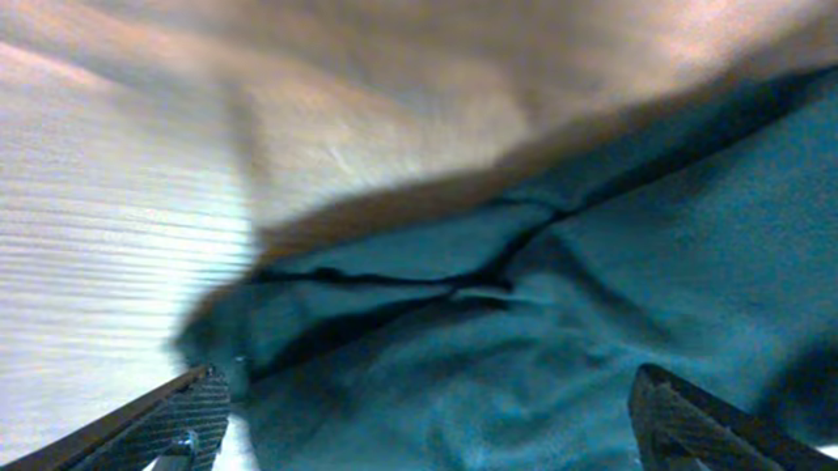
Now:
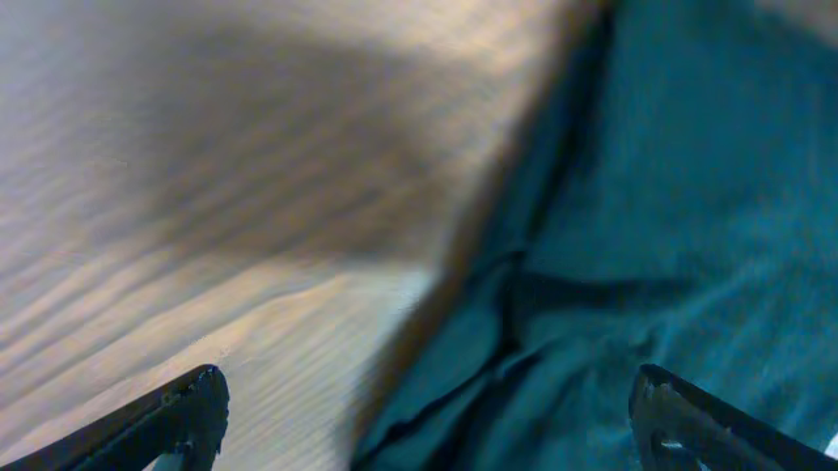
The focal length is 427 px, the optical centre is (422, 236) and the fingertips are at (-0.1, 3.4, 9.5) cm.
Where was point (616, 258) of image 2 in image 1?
[637, 277]
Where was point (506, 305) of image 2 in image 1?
[515, 244]
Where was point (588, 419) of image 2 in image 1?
[507, 383]
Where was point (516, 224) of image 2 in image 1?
[588, 183]
